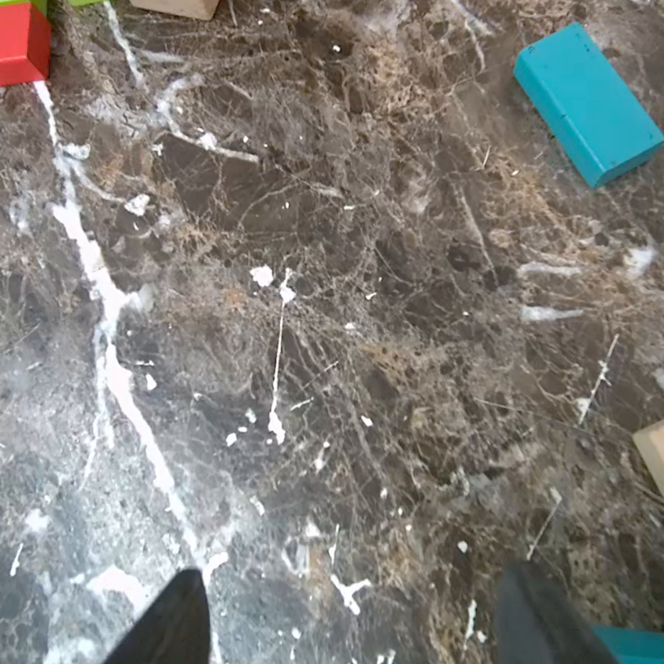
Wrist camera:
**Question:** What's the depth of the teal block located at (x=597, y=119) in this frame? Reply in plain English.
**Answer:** The depth of the teal block located at (x=597, y=119) is 20.8cm.

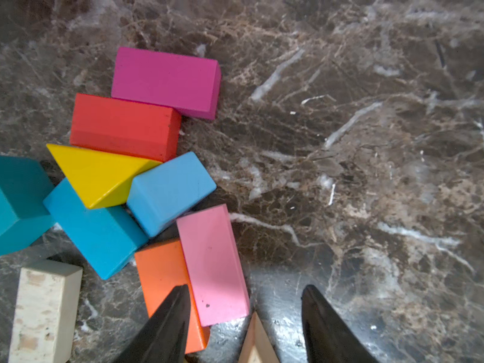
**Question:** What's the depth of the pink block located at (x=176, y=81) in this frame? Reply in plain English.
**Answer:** The depth of the pink block located at (x=176, y=81) is 11.7cm.

